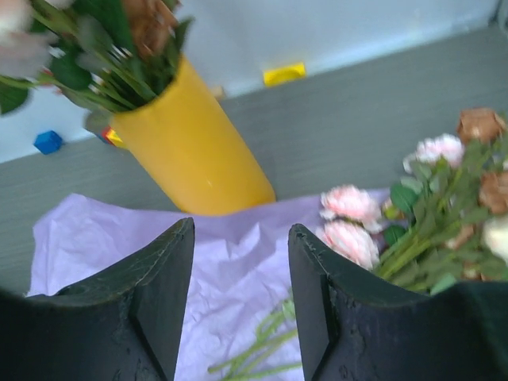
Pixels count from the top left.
measured fingertip distance to the bouquet seen at (x=451, y=226) (metres) = 0.305
measured fingertip distance to the flower seen at (x=505, y=232) (metres) = 0.316
